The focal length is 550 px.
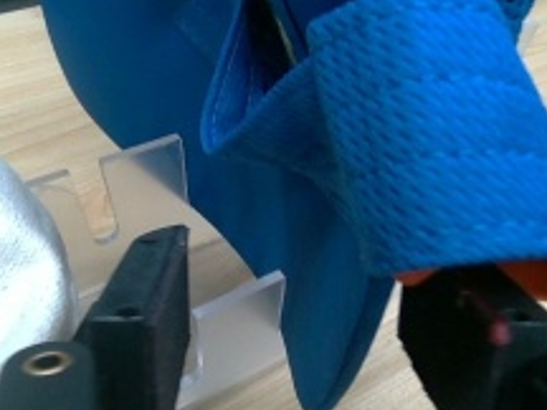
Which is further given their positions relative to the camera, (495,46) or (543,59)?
(543,59)

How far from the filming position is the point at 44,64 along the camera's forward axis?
1.033 feet

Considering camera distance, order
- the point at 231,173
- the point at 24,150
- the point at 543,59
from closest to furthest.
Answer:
the point at 231,173 < the point at 24,150 < the point at 543,59

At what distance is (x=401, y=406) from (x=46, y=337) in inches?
6.19

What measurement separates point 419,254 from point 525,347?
24 mm

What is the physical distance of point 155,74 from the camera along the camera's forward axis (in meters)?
0.176

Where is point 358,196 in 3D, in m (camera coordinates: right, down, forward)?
(0.010, -0.001, 0.070)

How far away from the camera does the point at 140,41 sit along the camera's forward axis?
17.0 cm

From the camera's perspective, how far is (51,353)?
0.068 m

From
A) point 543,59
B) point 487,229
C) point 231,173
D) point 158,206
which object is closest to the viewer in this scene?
point 487,229

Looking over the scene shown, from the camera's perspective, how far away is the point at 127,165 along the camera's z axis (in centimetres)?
17.8

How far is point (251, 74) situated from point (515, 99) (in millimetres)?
78

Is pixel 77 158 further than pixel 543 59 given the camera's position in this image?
No

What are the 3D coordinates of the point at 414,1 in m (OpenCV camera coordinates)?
(0.016, -0.024, 0.068)

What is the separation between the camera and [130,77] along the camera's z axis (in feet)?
0.593

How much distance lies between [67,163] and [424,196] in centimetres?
23.4

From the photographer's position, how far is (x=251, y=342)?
0.176m

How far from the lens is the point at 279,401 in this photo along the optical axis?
0.196 meters

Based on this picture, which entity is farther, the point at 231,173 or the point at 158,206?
the point at 158,206

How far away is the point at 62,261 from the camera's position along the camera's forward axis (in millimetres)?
88

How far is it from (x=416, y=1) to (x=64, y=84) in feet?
0.903

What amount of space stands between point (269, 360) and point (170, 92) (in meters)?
0.102

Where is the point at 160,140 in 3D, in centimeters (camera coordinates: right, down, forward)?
(-3.8, -2.1, 18.3)
